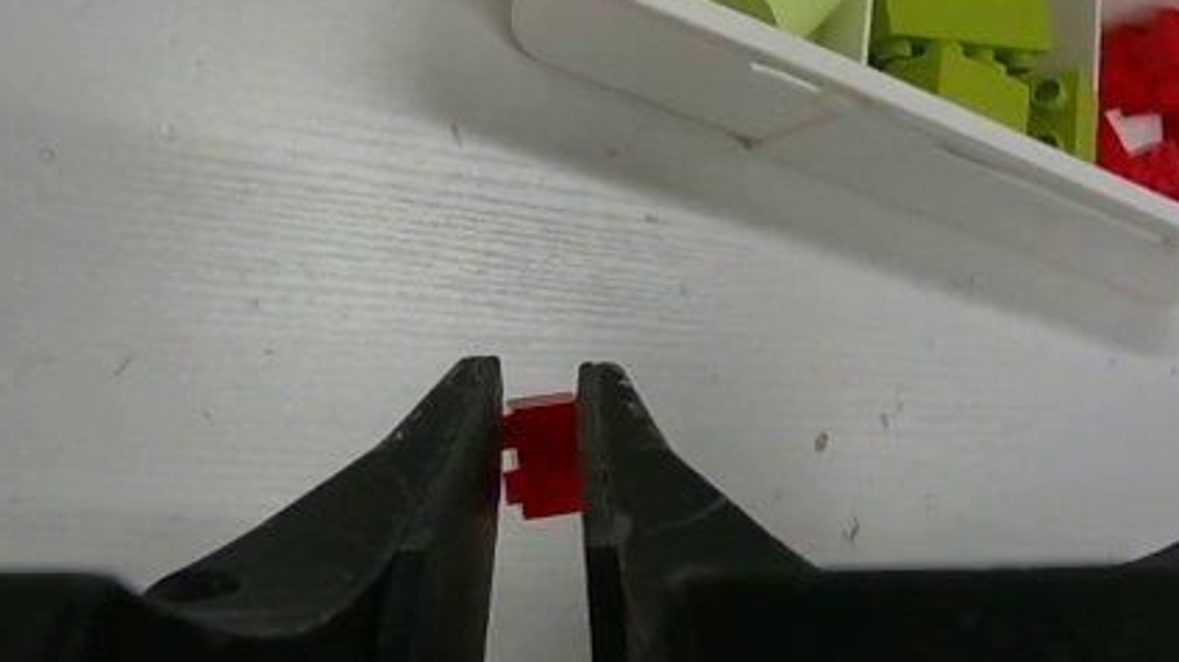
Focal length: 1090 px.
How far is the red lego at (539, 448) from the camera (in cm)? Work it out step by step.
Real span: about 1.6 cm
Endpoints: (535, 395), (545, 514)
Span in the image = sqrt((545 - 535)^2 + (514 - 395)^2) = 119 px
Distance = focal length * real span / span in the image = 1090 * 1.6 / 119 = 14.7 cm
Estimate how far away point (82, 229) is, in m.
0.22
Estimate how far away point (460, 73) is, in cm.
26.6
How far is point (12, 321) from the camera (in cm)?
21.2
